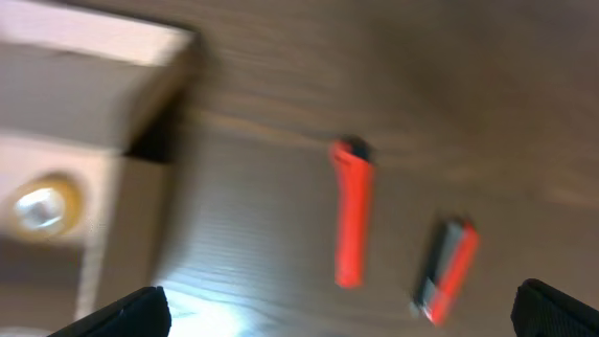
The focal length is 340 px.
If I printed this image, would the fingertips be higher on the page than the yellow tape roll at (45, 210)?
no
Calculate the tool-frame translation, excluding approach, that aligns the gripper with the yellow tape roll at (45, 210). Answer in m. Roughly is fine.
left 0.28 meters / down 0.09 meters
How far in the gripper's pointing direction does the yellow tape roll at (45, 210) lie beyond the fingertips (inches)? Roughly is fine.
8 inches
